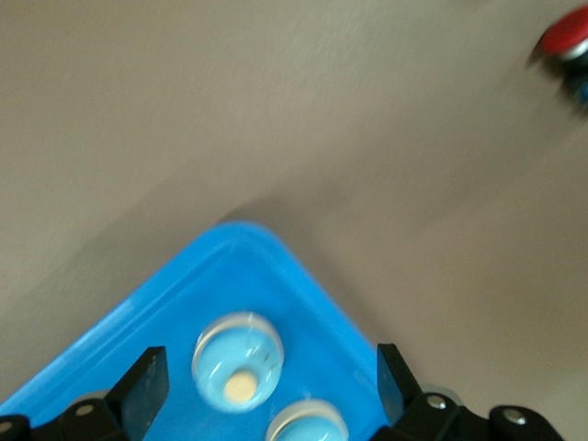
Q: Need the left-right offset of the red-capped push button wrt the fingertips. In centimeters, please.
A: 20.9 cm right
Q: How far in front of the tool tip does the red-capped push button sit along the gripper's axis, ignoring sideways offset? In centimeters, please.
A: 11.3 cm
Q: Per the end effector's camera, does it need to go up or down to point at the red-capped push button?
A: up
